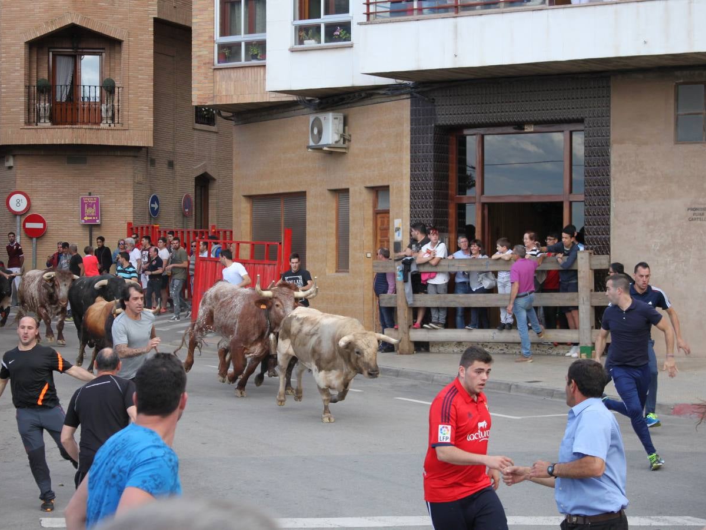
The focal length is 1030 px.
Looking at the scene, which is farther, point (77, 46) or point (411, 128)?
point (77, 46)

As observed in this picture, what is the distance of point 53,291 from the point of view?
20.3 meters

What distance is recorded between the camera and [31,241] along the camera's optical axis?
33534 millimetres

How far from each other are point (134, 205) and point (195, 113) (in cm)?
456

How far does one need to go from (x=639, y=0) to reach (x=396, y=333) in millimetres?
7283

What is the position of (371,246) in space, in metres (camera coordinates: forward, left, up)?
(21.79, -0.39, 0.39)

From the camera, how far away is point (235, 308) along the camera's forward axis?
1458 cm

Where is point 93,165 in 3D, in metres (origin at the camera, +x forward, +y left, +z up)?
(33.60, 8.46, 3.23)

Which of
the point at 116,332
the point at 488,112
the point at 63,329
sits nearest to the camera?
the point at 116,332

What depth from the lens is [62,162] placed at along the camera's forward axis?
110 ft

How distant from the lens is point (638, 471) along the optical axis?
9835 mm

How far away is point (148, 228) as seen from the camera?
97.1 ft

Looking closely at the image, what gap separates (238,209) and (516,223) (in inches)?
302

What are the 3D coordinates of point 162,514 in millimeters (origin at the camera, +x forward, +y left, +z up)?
(1984, 368, -481)

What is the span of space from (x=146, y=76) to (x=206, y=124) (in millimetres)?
3838

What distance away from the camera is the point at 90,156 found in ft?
110

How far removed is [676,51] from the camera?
16.5 metres

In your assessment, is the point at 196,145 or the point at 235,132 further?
the point at 196,145

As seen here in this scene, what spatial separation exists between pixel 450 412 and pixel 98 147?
29.2m

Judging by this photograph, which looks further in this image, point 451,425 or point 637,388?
point 637,388

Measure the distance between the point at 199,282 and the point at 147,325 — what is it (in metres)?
11.8

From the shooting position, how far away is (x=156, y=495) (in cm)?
401

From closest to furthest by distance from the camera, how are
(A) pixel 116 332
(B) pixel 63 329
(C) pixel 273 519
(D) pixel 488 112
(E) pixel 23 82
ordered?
(C) pixel 273 519 → (A) pixel 116 332 → (D) pixel 488 112 → (B) pixel 63 329 → (E) pixel 23 82
